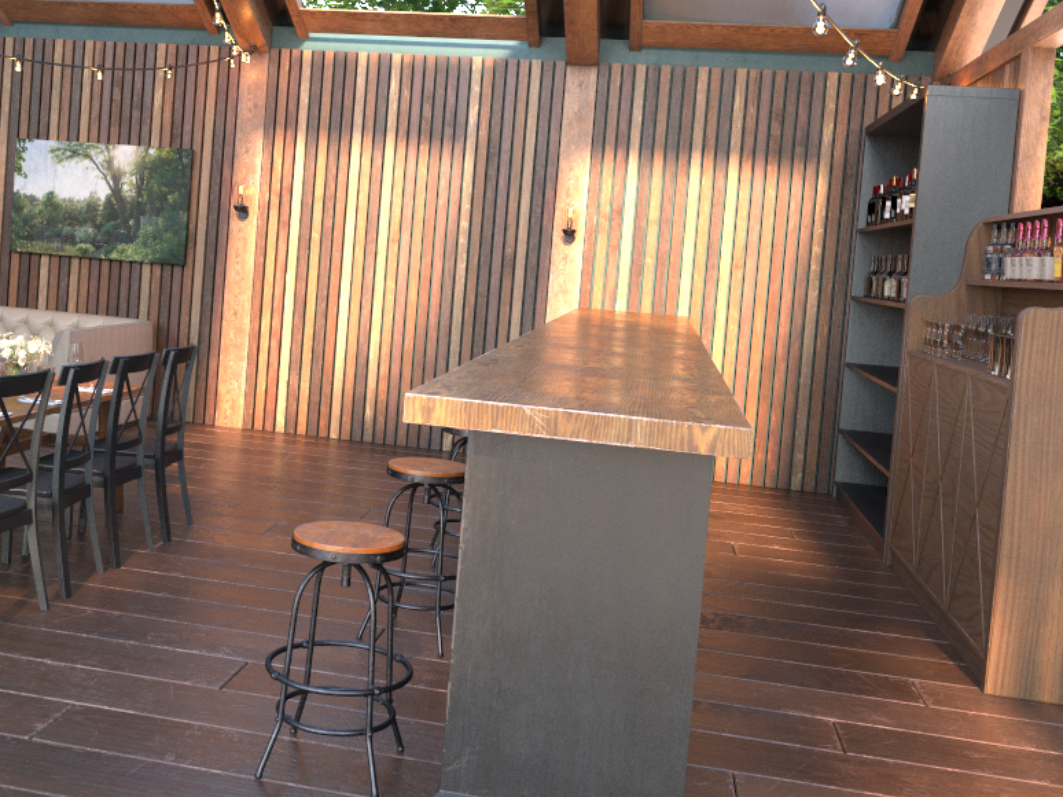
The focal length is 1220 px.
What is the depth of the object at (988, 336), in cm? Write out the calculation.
Endpoints: (988, 315), (988, 361)
Actual span ≈ 25.5 cm
Span in the image = 361 - 315 = 46 px
Depth = focal length · actual span / span in the image = 1220 · 25.5 / 46 = 676.3 cm
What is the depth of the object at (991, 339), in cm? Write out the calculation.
Endpoints: (988, 315), (991, 368)
Actual span ≈ 27.8 cm
Span in the image = √((991 - 988)² + (368 - 315)²) = 53 px
Depth = focal length · actual span / span in the image = 1220 · 27.8 / 53 = 639.9 cm
